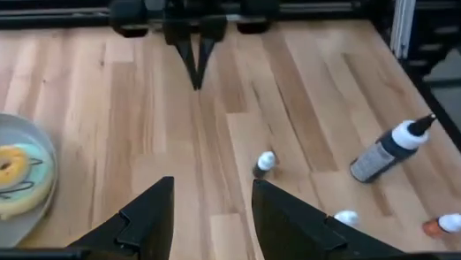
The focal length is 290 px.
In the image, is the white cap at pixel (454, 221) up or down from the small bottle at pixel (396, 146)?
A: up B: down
B
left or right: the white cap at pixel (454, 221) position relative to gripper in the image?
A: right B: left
A
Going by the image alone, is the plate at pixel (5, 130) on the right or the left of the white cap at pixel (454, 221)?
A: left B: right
A
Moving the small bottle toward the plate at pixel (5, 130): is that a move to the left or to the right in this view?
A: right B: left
B
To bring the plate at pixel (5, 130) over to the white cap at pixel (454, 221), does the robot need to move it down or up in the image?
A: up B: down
B
